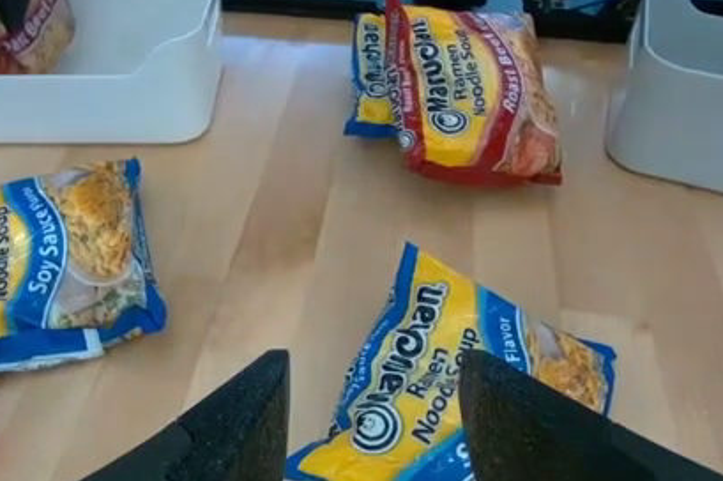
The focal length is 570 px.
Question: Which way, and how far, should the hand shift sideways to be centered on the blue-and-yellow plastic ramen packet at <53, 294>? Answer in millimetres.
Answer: left by 147 millimetres

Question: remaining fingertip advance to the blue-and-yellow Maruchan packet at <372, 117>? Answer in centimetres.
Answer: 30.0 centimetres

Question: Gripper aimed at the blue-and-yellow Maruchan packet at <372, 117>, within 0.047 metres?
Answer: yes

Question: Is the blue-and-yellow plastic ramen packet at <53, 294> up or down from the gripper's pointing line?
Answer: down

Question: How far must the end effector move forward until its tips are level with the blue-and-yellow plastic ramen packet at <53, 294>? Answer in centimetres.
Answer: 17.4 centimetres

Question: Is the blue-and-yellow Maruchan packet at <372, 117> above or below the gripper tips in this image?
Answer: above

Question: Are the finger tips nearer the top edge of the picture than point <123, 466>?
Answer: yes

